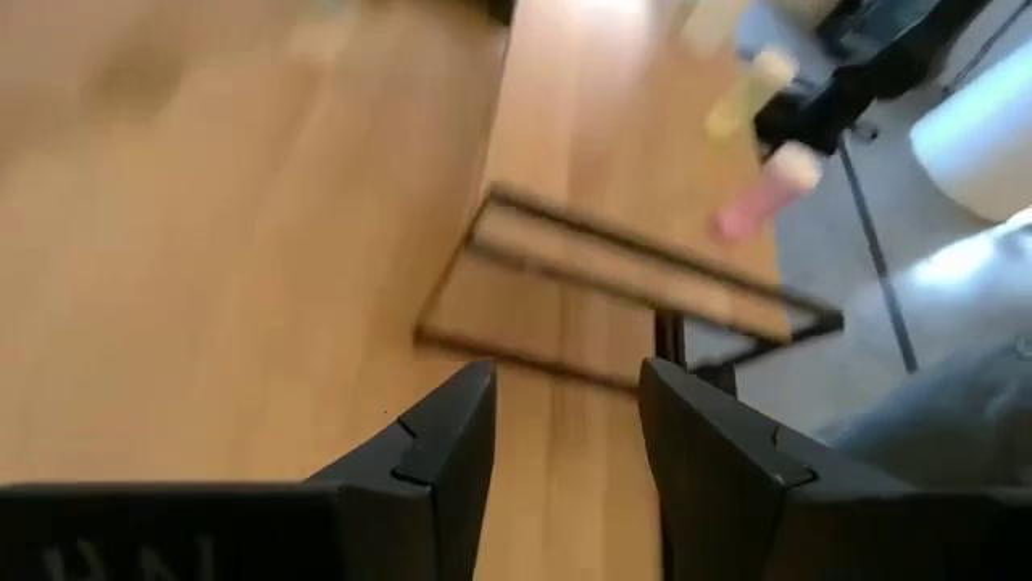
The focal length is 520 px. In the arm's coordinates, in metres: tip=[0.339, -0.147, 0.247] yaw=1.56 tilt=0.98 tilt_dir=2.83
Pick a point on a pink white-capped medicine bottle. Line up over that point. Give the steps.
Pink white-capped medicine bottle: pixel (790, 176)
Going straight down, the gripper lands at: (365, 538)
Gap right in the image: about 0.158 m
Gap up in the image: about 0.156 m
Image right, in the arm's axes = (cos(yaw), sin(yaw)) = (cos(1.56), sin(1.56)) = (0.011, 1.000)
Image up, in the arm's axes = (-sin(yaw), cos(yaw)) = (-1.000, 0.011)
Move = gap right * image right + gap up * image up = 0.158 * (0.011, 1.000) + 0.156 * (-1.000, 0.011) = (-0.154, 0.160) m
Target = tip + move = (0.339, -0.147) + (-0.154, 0.160) = (0.185, 0.013) m
Distance to move = sqrt((-0.154)^2 + 0.160^2) = 0.222 m
Lined up before the move (within 0.02 m)? 0.222 >= 0.02, so no
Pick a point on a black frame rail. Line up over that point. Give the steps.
Black frame rail: pixel (503, 199)
Going straight down, the gripper lands at: (365, 538)
Gap right in the image: about 0.011 m
Gap up in the image: about 0.115 m
Image right, in the arm's axes = (cos(yaw), sin(yaw)) = (cos(1.56), sin(1.56)) = (0.011, 1.000)
Image up, in the arm's axes = (-sin(yaw), cos(yaw)) = (-1.000, 0.011)
Move = gap right * image right + gap up * image up = 0.011 * (0.011, 1.000) + 0.115 * (-1.000, 0.011) = (-0.115, 0.012) m
Target = tip + move = (0.339, -0.147) + (-0.115, 0.012) = (0.224, -0.135) m
Distance to move = sqrt((-0.115)^2 + 0.012^2) = 0.116 m
Lined up before the move (within 0.02 m)? 0.116 >= 0.02, so no
